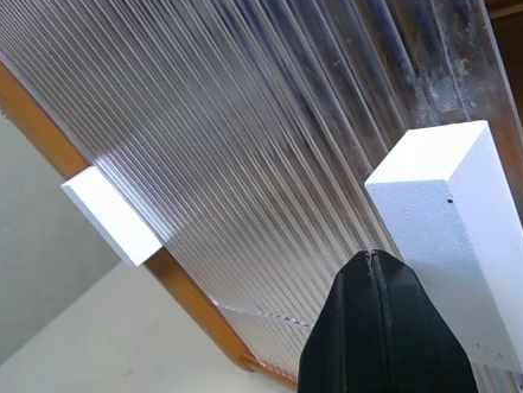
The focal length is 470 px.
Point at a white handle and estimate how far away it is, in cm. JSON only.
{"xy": [458, 240], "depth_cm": 8.4}
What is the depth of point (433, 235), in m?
0.09
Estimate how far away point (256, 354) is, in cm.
26.5
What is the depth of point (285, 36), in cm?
10.5
